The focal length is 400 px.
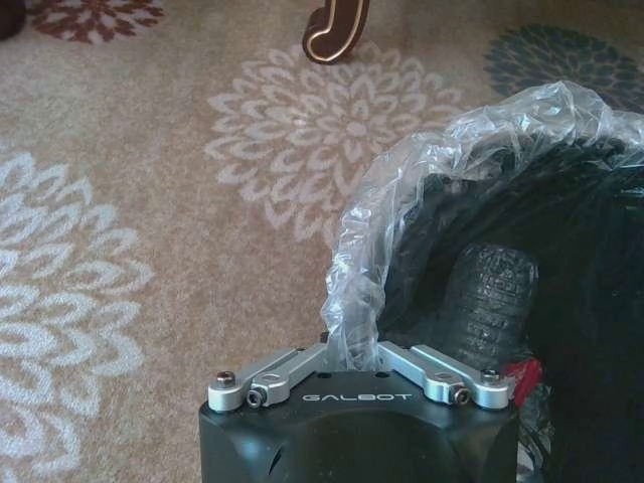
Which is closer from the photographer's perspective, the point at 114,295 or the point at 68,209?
the point at 114,295

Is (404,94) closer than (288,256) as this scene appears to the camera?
No

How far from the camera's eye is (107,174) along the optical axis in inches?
20.79

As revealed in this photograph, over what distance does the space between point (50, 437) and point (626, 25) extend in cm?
129.2

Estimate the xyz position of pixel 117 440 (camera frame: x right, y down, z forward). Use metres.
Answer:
(-0.203, 0.190, 0.386)

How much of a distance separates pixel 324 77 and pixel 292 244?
0.33m

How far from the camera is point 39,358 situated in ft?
1.35

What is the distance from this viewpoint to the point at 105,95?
594mm

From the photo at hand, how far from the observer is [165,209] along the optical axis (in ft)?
1.69

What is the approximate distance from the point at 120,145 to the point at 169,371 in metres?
0.33

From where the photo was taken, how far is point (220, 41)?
68.7cm

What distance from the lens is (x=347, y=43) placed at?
2.168 feet

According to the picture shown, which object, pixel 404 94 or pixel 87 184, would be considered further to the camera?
pixel 404 94

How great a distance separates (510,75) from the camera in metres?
0.76

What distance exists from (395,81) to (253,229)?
0.40 meters

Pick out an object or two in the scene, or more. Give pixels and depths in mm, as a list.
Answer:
- bin liner [403,201]: 167 mm

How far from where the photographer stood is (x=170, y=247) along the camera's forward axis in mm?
492

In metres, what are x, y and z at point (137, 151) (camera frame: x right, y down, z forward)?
(-0.261, -0.134, 0.553)
